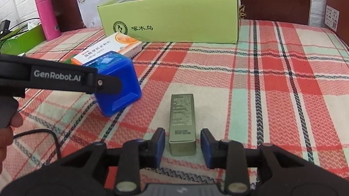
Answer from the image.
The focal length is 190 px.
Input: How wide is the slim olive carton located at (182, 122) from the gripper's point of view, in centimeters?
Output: Best guess: 2.0 cm.
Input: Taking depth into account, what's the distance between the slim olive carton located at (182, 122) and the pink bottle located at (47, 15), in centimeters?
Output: Looks like 67.6 cm.
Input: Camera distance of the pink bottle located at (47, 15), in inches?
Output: I'd say 20.6 in.
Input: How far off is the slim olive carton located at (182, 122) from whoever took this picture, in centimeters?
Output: About 14.8 cm.
